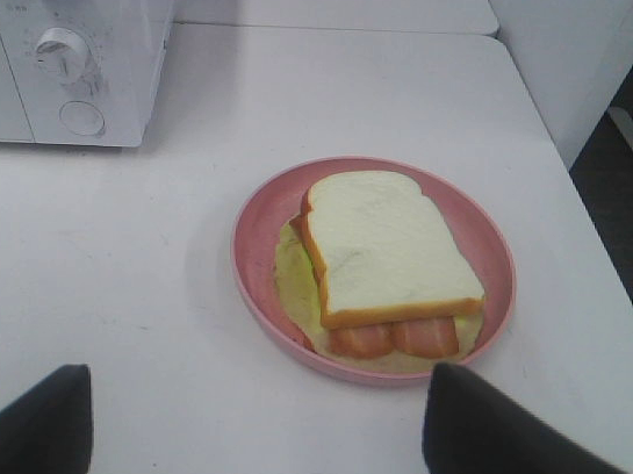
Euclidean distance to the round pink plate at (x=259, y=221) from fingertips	343 mm.
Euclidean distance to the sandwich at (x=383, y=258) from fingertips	289 mm.
